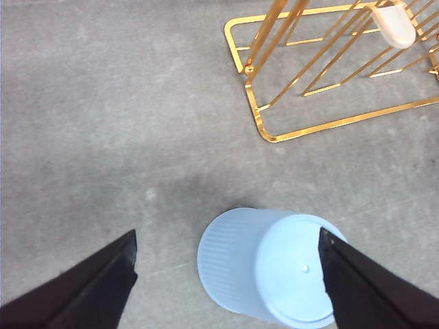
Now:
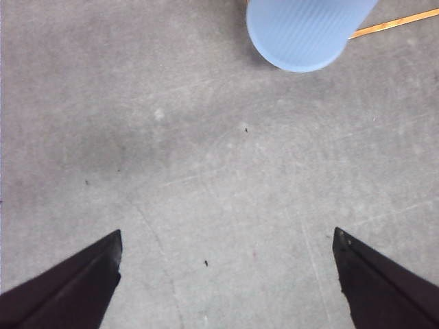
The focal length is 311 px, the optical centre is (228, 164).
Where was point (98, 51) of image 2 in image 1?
[89, 126]
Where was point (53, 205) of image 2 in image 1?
hidden
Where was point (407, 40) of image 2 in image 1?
[388, 130]
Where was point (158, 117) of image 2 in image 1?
[149, 197]
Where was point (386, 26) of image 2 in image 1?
[369, 116]
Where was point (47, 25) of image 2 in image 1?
[34, 95]
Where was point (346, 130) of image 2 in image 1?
[338, 214]
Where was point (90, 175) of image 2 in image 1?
[67, 264]
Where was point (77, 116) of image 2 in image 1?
[58, 194]
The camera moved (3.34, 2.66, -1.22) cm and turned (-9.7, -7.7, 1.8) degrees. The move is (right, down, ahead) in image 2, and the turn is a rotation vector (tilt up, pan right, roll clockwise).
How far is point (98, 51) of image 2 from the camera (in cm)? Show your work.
Match in image 1: (89, 126)
Lens distortion: small
Corrected for the turn = (89, 126) rotated by (9.7, 7.7, -1.8) degrees = (131, 78)
Disparity in x = 131 − 98 = 33 px
Pixels from centre = 131 − 228 = -97 px
Depth = (focal length × move right − pixels from centre × move ahead) ÷ disparity = (311 × 3.34 − (-97) × (-1.22)) ÷ 33 = (1038.74 − 118.34) ÷ 33 = 920.4 ÷ 33 = 27.9 cm
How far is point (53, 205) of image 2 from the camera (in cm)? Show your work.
Match in image 1: hidden, so can't triangulate
Depth by eye ≈ 26.9 cm
